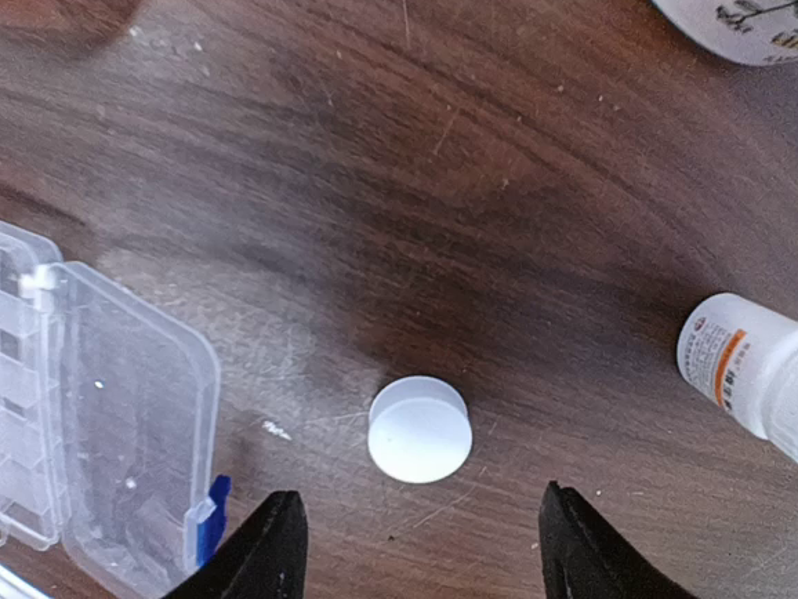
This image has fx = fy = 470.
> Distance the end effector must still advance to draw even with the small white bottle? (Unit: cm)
Around 1.4 cm
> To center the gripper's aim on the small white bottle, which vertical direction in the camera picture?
Up
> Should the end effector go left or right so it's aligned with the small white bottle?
Right
